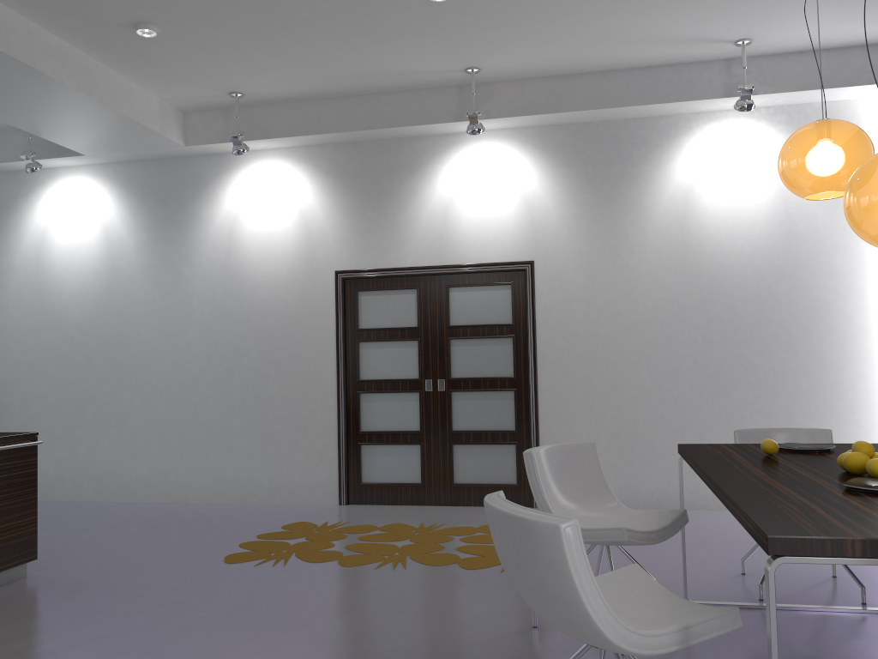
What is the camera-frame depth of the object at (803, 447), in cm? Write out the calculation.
Edge pixels: (778, 446), (835, 447)
Physical size parallel to the image plane: about 25.6 cm
Size in pixels = sqrt((835 - 778)^2 + (447 - 446)^2) = 57 px
Focal length: about 760 px
Distance from the camera = focal length * physical size / size in pixels = 760 * 25.6 / 57 = 341.3 cm
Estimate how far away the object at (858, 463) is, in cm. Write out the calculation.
Edge pixels: (843, 459), (870, 459)
Physical size parallel to the image plane: about 9.5 cm
Size in pixels = 870 - 843 = 27 px
Distance from the camera = focal length * physical size / size in pixels = 760 * 9.5 / 27 = 267.4 cm
